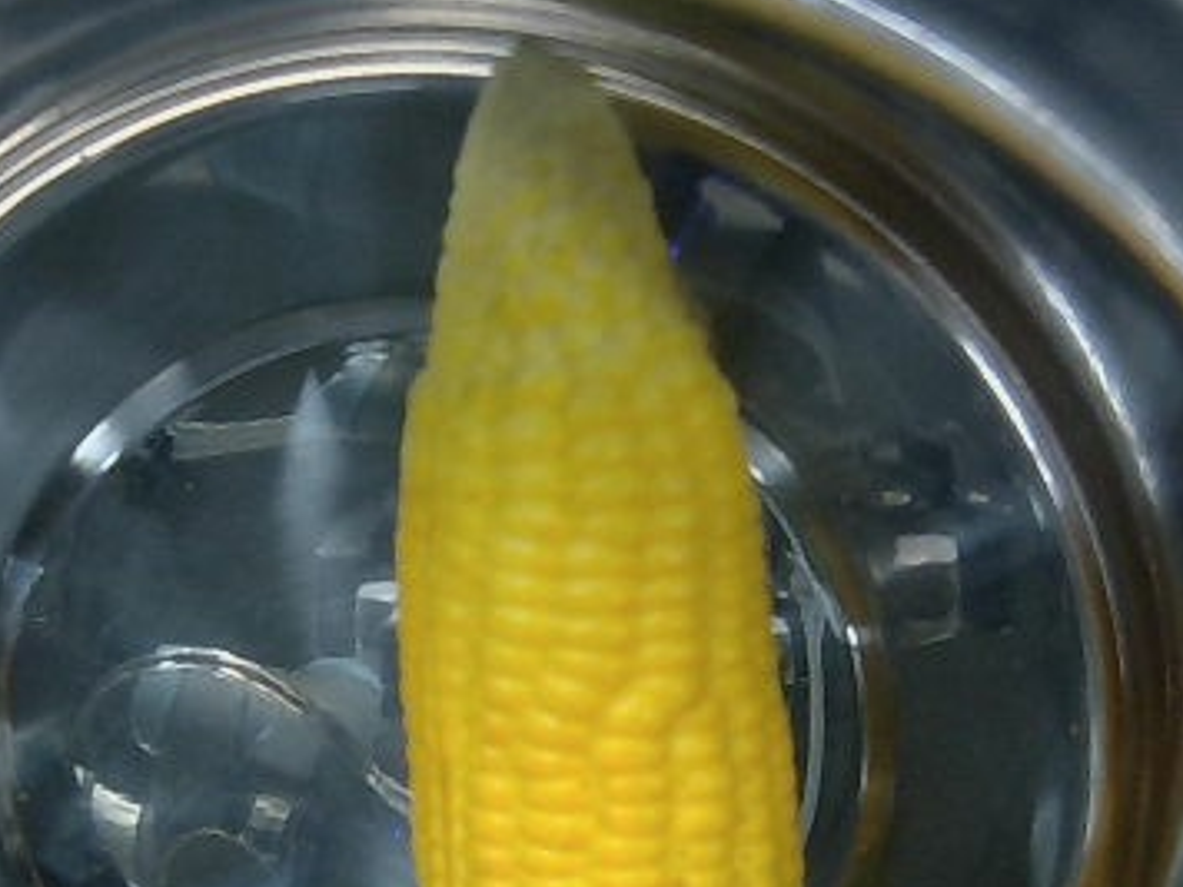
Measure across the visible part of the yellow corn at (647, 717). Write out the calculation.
Real size ≈ 4.4 cm
Edges: (409, 739), (783, 705)
Size in pixels = √((783 − 409)² + (739 − 705)²) = 376 px
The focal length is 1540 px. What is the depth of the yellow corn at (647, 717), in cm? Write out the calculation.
Depth = focal length × real size ÷ size in pixels = 1540 × 4.4 ÷ 376 = 18.0 cm
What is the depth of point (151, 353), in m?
0.216
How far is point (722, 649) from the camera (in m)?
0.174
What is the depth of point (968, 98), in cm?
12.7
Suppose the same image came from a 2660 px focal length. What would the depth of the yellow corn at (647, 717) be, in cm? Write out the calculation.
Depth = focal length × real size ÷ size in pixels = 2660 × 4.4 ÷ 376 = 31.1 cm
